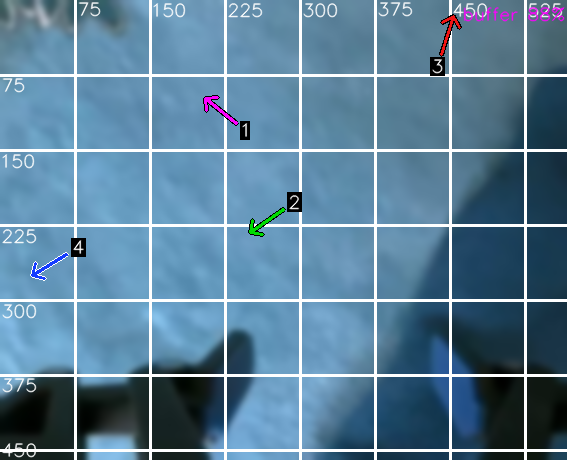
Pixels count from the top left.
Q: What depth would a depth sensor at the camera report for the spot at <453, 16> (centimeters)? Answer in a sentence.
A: The spot at <453, 16> sits 26.5cm from the camera.
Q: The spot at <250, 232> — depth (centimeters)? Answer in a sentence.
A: The photo places the spot at <250, 232> at a depth of 21.5cm.
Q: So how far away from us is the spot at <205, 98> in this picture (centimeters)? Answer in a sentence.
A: The z-distance from the camera to the spot at <205, 98> is 22.0cm.
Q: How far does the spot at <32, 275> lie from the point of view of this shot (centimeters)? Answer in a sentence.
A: Seen from the camera, the spot at <32, 275> lies at a depth of 18.9cm.
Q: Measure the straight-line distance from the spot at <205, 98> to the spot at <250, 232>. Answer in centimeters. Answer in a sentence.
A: The straight-line distance between the spot at <205, 98> and the spot at <250, 232> is 6.2cm.
